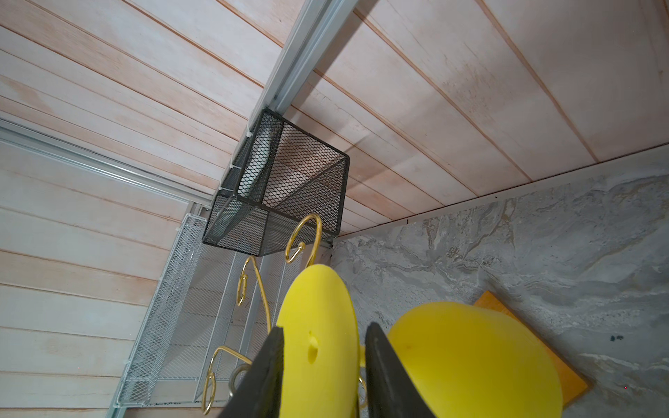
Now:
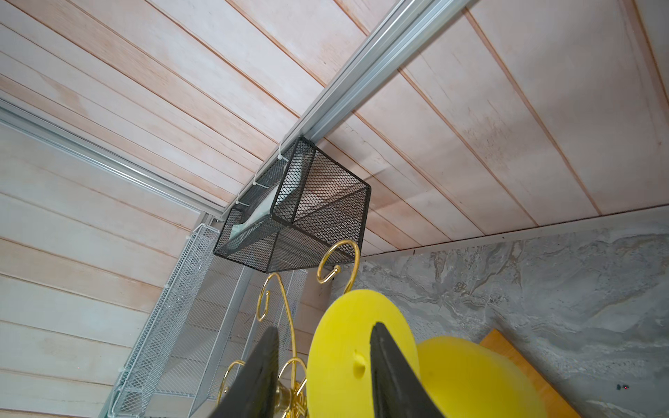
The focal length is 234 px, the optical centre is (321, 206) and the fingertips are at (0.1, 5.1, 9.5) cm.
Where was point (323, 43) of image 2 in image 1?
out of view
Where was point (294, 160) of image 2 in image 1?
[259, 135]
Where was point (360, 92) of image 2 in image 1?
[316, 46]
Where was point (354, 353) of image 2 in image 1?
[309, 336]
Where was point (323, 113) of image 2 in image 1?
[284, 78]
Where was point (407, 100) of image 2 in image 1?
[377, 54]
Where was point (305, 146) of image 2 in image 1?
[271, 118]
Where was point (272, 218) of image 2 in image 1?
[238, 200]
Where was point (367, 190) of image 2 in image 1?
[345, 161]
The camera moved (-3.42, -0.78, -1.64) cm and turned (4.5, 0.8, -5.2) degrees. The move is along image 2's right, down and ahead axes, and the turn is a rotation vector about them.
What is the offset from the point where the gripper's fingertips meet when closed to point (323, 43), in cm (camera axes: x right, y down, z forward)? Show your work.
Same point in image 1: out of view, so can't triangulate
Estimated depth ≈ 25.5 cm
Right of the camera ≈ 0.3 cm
Down from the camera ≈ -16.6 cm
Offset = (right, down, depth) - fingertips = (0.3, -16.6, 25.5) - (0.1, 5.1, 9.5) = (0.2, -21.7, 16.0) cm
Is that point where the fingertips would close? no
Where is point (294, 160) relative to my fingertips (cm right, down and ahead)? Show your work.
Same point in image 1: (259, 135)
Lens distortion: small
Corrected for the turn = (259, 135) rotated by (-4.5, -0.8, 5.2) degrees = (263, 149)
Disparity in x = 263 - 294 = -31 px
Pixels from centre = 263 - 321 = -58 px
Depth = (focal length * move right - pixels from centre * move ahead) / disparity = (234 * (-3.42) - (-58) * (-1.64)) / (-31) = (-800.28 - 95.12) / (-31) = -895.4 / (-31) = 28.9 cm
Right of the camera ≈ -3.3 cm
Down from the camera ≈ -5.3 cm
Offset = (right, down, depth) - fingertips = (-3.3, -5.3, 28.9) - (0.1, 5.1, 9.5) = (-3.4, -10.4, 19.4) cm
Is that point where the fingertips would close? no
